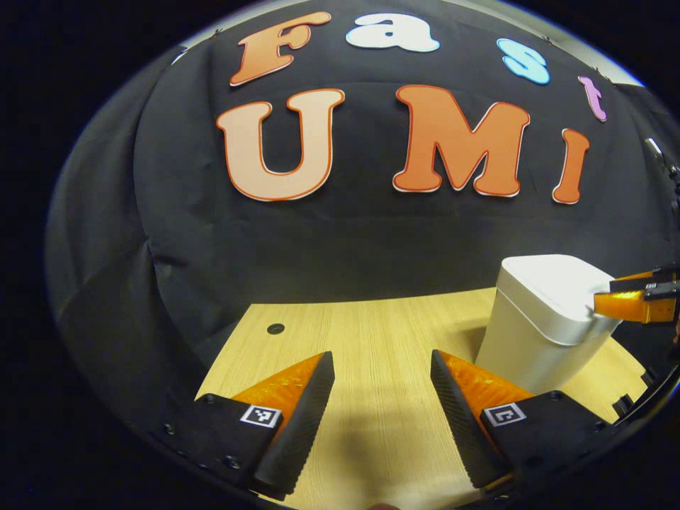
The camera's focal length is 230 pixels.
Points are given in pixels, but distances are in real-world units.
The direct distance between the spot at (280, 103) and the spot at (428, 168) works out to 37.7 cm.
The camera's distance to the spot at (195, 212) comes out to 51.1 cm.
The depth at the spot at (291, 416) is 7.3 cm.
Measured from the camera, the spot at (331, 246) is 56.2 cm away.
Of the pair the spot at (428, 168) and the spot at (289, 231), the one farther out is the spot at (289, 231).
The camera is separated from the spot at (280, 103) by 38.3 cm.
